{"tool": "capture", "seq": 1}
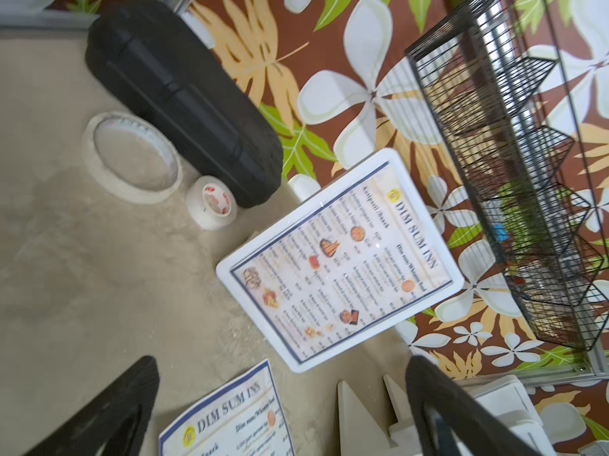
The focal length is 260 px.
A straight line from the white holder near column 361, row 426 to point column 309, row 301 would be 24.2 centimetres long.
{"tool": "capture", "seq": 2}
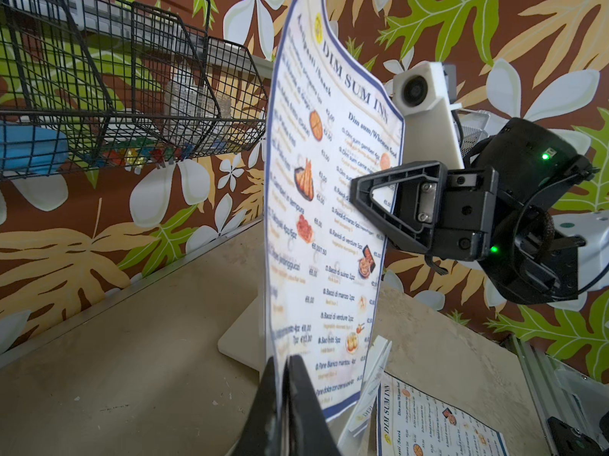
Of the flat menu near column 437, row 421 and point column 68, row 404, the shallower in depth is point column 68, row 404.
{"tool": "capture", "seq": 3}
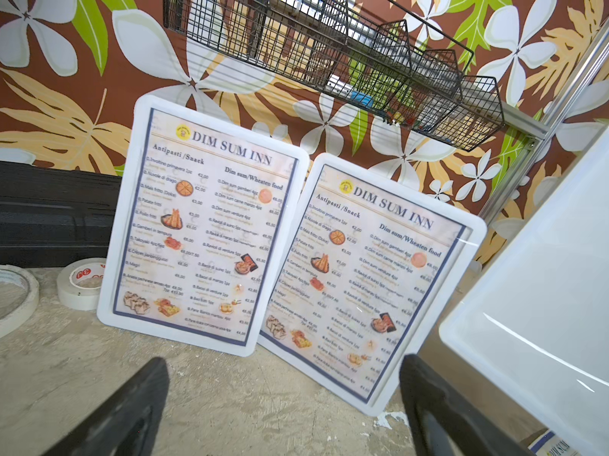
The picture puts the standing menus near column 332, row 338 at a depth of 28.8 centimetres.
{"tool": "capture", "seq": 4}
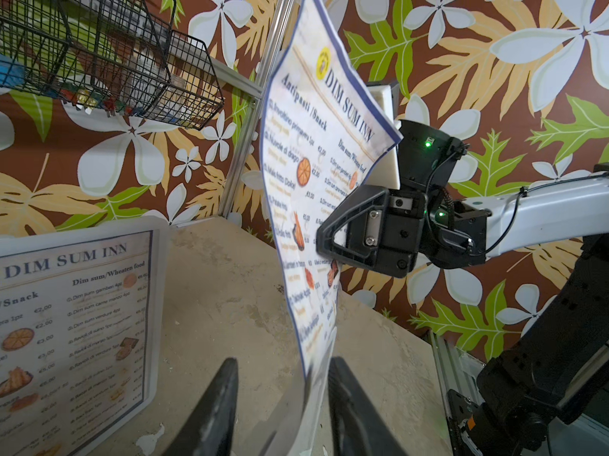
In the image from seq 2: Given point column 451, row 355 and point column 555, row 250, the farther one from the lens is point column 451, row 355.
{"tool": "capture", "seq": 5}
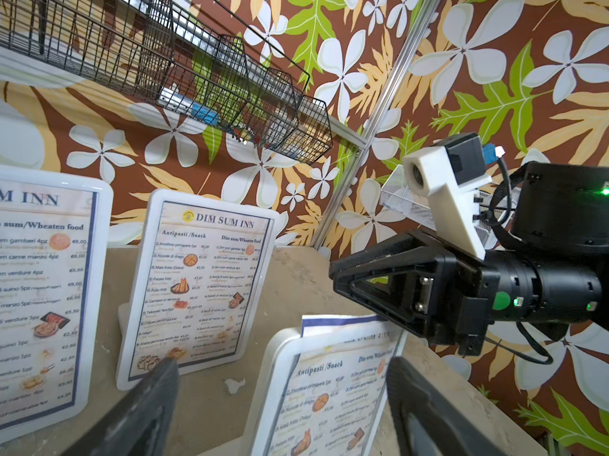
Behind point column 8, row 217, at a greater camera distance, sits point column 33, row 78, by 15.2 centimetres.
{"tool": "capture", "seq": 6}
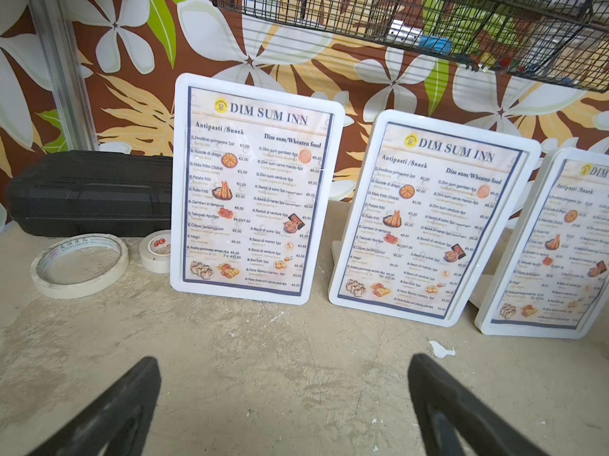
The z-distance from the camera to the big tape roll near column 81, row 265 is 29.1 centimetres.
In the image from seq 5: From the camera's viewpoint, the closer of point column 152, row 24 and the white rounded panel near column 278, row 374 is the white rounded panel near column 278, row 374.
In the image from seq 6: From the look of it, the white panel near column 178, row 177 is 25.4 centimetres from the camera.
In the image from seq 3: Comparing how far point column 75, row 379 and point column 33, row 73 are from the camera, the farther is point column 33, row 73.
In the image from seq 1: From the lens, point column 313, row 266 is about 27.8 centimetres away.
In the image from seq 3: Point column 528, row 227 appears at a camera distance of 25.3 centimetres.
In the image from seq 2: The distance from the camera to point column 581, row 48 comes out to 47.9 centimetres.
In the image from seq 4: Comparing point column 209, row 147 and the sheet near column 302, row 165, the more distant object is point column 209, row 147.
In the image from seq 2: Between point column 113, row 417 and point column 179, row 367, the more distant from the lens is point column 179, row 367.
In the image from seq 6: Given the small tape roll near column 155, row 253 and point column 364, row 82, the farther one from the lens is point column 364, row 82.
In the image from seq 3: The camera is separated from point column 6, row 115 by 37.9 centimetres.
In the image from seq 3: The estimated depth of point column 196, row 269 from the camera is 25.8 centimetres.
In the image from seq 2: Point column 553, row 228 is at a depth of 26.3 centimetres.
